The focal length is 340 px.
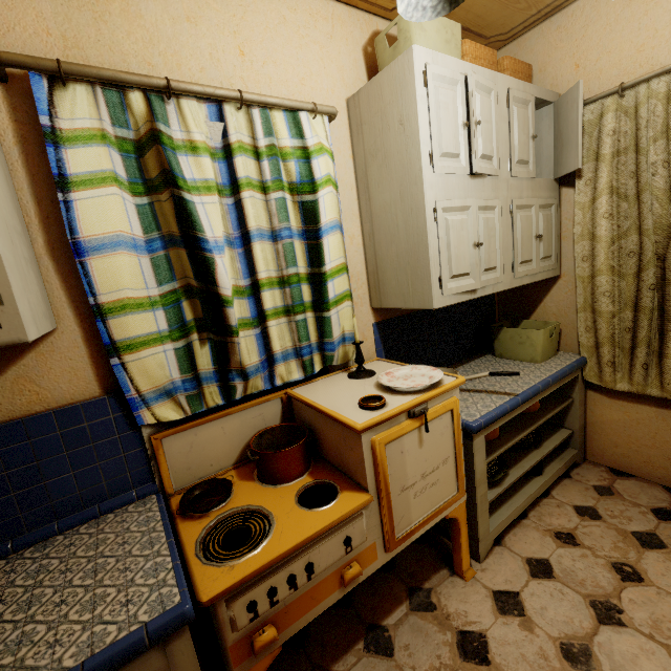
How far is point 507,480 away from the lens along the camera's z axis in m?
1.95

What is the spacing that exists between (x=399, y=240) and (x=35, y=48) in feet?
4.98

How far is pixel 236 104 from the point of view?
4.60ft

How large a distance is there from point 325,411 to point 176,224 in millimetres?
938

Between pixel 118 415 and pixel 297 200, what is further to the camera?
pixel 297 200

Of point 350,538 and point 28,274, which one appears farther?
point 350,538

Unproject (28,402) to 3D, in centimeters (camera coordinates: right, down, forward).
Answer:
(-108, 23, 118)

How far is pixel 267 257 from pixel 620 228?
6.67 ft

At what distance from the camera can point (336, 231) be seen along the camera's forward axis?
1671mm

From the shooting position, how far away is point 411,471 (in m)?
1.37

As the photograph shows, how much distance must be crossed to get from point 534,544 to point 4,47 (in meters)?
3.06

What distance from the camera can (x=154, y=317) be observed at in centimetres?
134

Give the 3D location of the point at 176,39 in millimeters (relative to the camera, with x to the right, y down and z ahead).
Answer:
(-630, -1174, 1330)

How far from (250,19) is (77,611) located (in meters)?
2.23

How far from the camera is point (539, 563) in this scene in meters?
1.72

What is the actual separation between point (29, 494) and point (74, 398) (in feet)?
1.13

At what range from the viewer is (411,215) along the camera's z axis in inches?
63.1

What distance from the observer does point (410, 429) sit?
133 cm

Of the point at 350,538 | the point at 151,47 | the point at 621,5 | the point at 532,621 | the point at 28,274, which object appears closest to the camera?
the point at 28,274

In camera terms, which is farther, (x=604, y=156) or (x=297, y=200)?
(x=604, y=156)

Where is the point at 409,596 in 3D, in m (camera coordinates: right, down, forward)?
(0.36, 1.28, 1.65)

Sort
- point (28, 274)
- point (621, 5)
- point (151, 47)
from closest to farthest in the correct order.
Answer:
point (28, 274), point (151, 47), point (621, 5)

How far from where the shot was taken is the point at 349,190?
6.06ft
